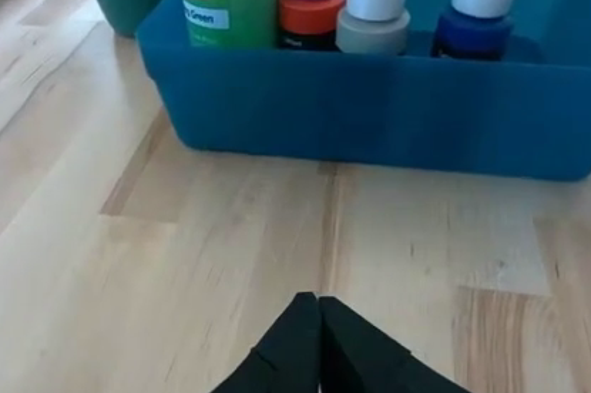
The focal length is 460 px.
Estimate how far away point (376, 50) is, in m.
0.212
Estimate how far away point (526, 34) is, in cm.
35.0
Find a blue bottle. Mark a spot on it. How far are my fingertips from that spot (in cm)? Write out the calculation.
Where the fingertips would meet: pixel (317, 313), depth: about 11.0 cm
Blue bottle: pixel (474, 22), depth: about 20.6 cm
Forward = object depth - fingertip depth = 20.6 - 11.0 = 9.6 cm
Right of the fingertips: about 8.0 cm
Down from the fingertips: about -11.4 cm
Straight-line distance = sqrt(forward^2 + right^2 + down^2) = sqrt(9.6^2 + 8.0^2 + (-11.4)^2) = 16.9 cm
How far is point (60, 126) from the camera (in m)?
0.297
